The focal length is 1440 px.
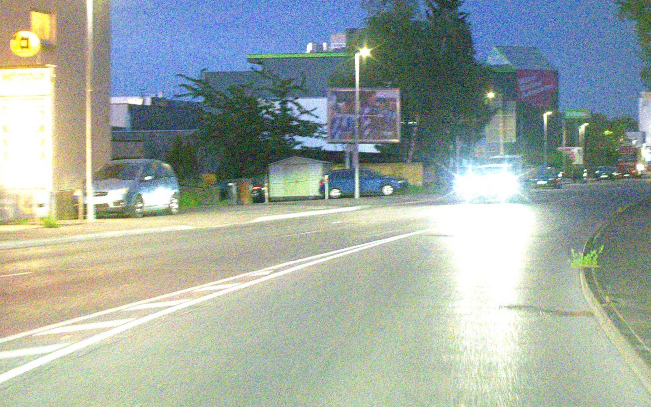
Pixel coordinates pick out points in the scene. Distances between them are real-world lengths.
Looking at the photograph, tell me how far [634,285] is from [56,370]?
7780 millimetres

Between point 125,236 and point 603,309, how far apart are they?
15.1 meters

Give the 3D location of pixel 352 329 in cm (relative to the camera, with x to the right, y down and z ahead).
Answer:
(23, 110, 1266)

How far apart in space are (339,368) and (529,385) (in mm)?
1405

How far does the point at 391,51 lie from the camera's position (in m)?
72.8

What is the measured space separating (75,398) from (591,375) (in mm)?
3579

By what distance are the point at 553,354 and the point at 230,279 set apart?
715 centimetres

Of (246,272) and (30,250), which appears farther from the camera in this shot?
(30,250)

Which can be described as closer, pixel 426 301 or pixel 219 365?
pixel 219 365

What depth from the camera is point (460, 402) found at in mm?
8948

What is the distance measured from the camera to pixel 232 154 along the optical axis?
252 feet

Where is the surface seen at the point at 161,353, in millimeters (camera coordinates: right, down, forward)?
(-1236, 1126, 10905)

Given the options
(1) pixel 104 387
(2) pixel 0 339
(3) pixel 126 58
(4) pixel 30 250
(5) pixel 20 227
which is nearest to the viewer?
(1) pixel 104 387

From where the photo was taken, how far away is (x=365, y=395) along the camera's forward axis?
30.1 ft

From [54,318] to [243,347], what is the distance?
285 cm

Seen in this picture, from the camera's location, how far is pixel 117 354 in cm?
1091

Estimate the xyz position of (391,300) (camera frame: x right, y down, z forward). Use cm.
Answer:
(70, 101, 1521)

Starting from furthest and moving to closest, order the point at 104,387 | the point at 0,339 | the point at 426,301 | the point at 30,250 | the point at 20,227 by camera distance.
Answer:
the point at 20,227 → the point at 30,250 → the point at 426,301 → the point at 0,339 → the point at 104,387

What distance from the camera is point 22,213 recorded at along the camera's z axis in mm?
30676

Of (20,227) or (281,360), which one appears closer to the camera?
(281,360)

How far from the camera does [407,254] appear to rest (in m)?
22.3

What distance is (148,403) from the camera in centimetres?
867

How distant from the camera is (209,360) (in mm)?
10677
